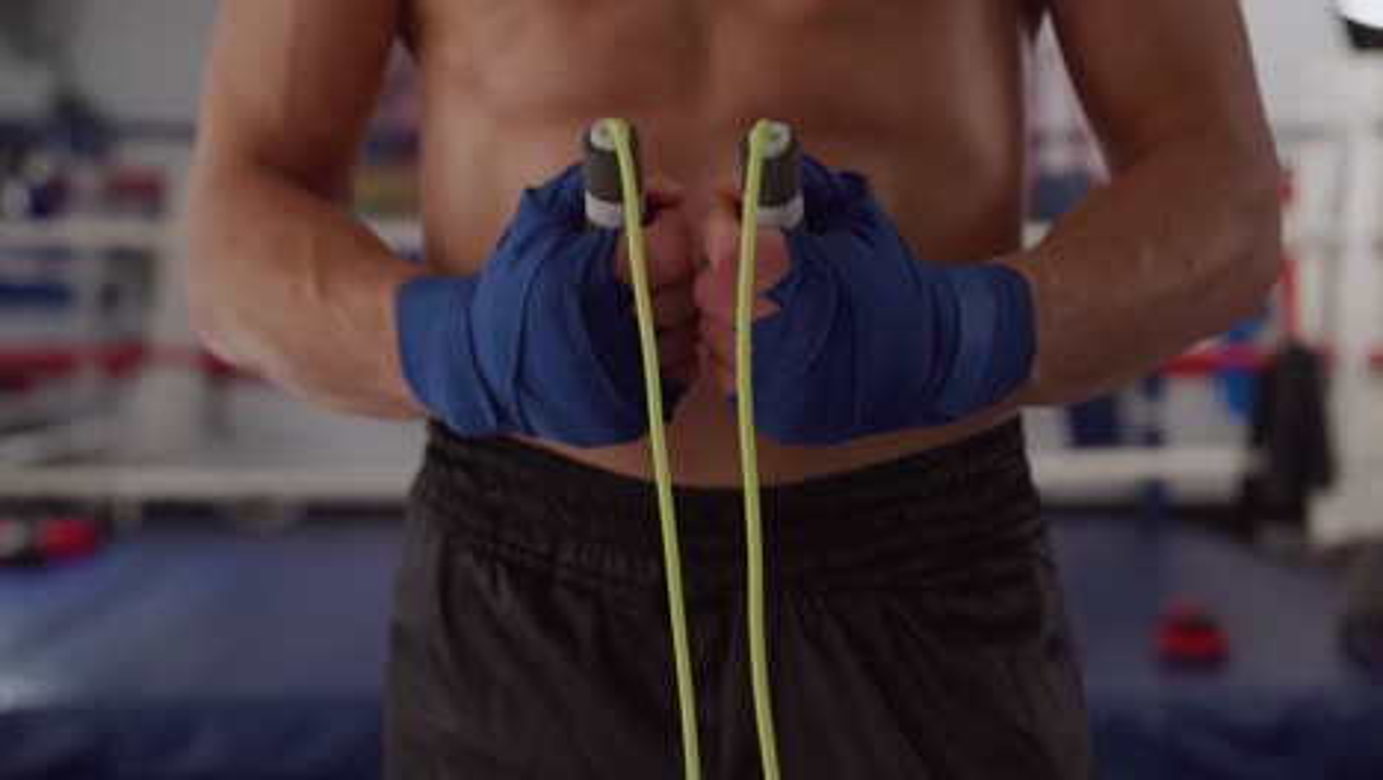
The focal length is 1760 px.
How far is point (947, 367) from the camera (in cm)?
90.0
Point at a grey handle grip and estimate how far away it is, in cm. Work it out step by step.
Position in the image: (607, 178)
Endpoints: (604, 122), (607, 228)
Span in the image = √((607 − 604)² + (228 − 122)²) = 106 px
Actual span ≈ 5.1 cm
Distance = focal length × actual span / span in the image = 1760 × 5.1 / 106 = 84.7 cm
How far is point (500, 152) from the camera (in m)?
1.082
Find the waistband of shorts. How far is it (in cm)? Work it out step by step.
Position in the image: (713, 515)
Endpoints: (412, 497), (1032, 503)
Span in the image = √((1032 − 412)² + (503 − 497)²) = 620 px
Actual span ≈ 37.6 cm
Distance = focal length × actual span / span in the image = 1760 × 37.6 / 620 = 106.7 cm
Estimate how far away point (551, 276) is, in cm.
85.1
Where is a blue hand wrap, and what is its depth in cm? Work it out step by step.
Position in the image: (882, 326)
Endpoints: (760, 320), (1032, 356)
Span in the image = √((1032 − 760)² + (356 − 320)²) = 274 px
Actual span ≈ 13.6 cm
Distance = focal length × actual span / span in the image = 1760 × 13.6 / 274 = 87.4 cm
